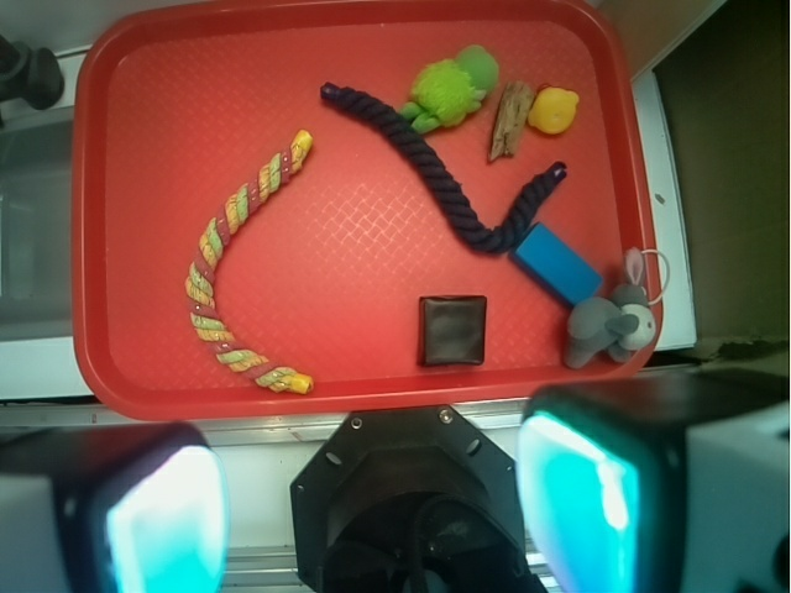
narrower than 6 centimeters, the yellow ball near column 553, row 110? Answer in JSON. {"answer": true}
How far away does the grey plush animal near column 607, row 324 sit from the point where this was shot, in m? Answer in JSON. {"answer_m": 0.247}
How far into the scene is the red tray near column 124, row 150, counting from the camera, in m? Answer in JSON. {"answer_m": 0.288}
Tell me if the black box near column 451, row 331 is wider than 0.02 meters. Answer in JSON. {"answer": true}
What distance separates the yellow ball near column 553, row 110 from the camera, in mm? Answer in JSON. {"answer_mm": 276}
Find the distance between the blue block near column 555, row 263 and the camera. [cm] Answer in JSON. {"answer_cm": 27.3}
